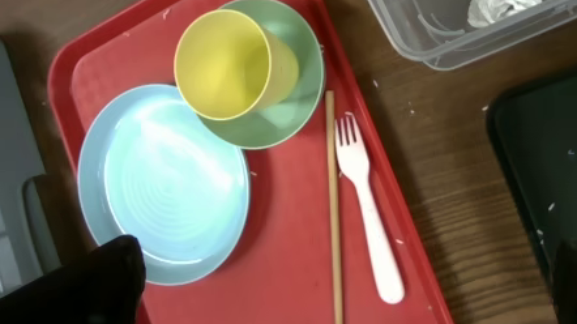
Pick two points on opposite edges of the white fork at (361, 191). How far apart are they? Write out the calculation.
Actual span ≈ 16.0 cm
Opposite edges: (340, 117), (395, 303)
Span in pixels = sqrt((395 - 340)^2 + (303 - 117)^2) = 194 px
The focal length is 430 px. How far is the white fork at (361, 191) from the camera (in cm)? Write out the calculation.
Depth = focal length * actual span / span in pixels = 430 * 16.0 / 194 = 35.5 cm
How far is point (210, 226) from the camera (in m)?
0.392
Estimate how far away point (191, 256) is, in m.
0.396
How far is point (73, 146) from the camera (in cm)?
42.4
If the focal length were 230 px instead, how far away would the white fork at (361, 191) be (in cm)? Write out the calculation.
Depth = focal length * actual span / span in pixels = 230 * 16.0 / 194 = 19.0 cm
